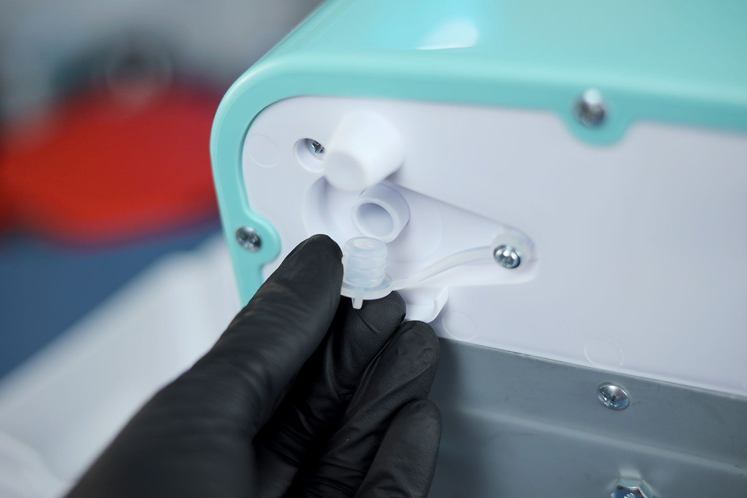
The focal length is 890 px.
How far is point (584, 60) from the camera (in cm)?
24.9
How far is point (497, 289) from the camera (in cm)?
28.3
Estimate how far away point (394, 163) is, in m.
0.268
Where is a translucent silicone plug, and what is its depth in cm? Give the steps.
Location: (376, 275)
Opposite edges: (343, 274), (492, 257)
Size in pixels = √((492 − 343)² + (274 − 257)²) = 150 px
True size ≈ 4.8 cm
Depth = focal length × true size ÷ size in pixels = 890 × 4.8 ÷ 150 = 28.5 cm
